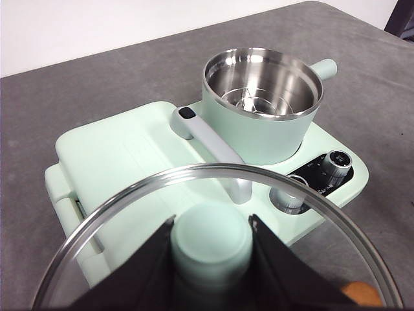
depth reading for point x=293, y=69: 41.6 centimetres
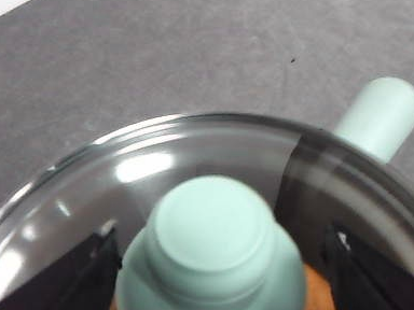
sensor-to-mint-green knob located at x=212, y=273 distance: 10.8 centimetres
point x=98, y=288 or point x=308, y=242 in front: Point x=98, y=288
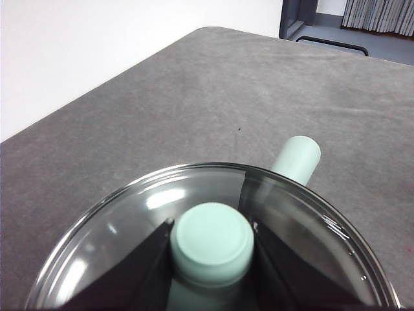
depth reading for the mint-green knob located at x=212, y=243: 10.1 centimetres
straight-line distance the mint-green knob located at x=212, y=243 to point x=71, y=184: 32.1 centimetres
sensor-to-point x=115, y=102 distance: 50.8 centimetres
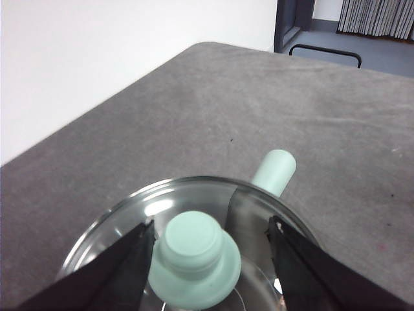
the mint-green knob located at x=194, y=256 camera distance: 13.5 centimetres
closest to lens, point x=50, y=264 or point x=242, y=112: Point x=50, y=264
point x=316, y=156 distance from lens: 45.6 centimetres
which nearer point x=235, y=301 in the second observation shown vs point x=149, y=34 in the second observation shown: Point x=235, y=301 in the second observation shown
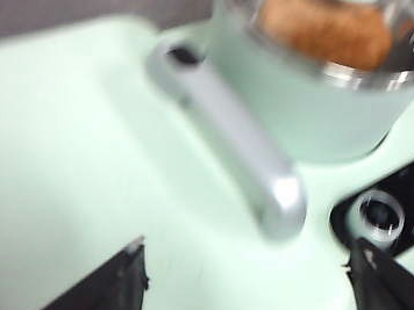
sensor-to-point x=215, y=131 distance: 29.4 centimetres
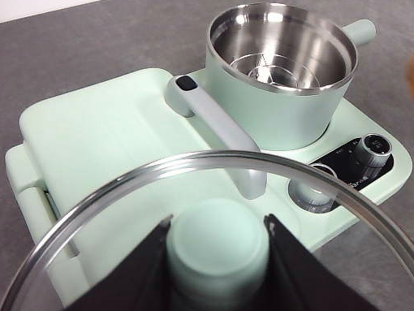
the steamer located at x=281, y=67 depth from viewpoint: 44.1 centimetres
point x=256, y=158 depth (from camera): 18.3 centimetres
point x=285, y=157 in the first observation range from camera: 39.5 centimetres
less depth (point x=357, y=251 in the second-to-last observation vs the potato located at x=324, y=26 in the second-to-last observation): Point x=357, y=251 in the second-to-last observation
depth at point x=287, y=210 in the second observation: 19.2 centimetres
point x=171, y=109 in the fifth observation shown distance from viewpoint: 33.1 centimetres
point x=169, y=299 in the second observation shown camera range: 11.5 centimetres
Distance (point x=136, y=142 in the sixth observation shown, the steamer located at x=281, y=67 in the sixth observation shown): 20.6 centimetres
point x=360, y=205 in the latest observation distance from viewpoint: 15.9 centimetres
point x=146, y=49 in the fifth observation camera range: 36.0 centimetres
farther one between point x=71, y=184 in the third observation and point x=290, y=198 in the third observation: Point x=71, y=184 in the third observation
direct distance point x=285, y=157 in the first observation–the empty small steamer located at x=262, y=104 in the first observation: 10.0 centimetres
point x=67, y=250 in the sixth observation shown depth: 28.4 centimetres
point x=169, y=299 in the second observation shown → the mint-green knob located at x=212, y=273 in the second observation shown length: 1.4 centimetres
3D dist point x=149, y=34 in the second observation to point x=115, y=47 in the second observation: 3.6 centimetres
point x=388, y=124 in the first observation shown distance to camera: 56.4 centimetres
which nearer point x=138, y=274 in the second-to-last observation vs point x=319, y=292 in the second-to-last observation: Point x=138, y=274 in the second-to-last observation
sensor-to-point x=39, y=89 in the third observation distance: 45.4 centimetres
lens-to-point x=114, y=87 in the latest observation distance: 39.3 centimetres
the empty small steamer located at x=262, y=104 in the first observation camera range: 45.0 centimetres
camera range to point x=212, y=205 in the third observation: 11.3 centimetres
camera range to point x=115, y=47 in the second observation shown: 46.8 centimetres
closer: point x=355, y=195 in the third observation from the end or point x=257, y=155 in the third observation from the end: Point x=355, y=195 in the third observation from the end
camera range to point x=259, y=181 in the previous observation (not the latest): 27.2 centimetres
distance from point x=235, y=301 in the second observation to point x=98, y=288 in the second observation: 3.0 centimetres
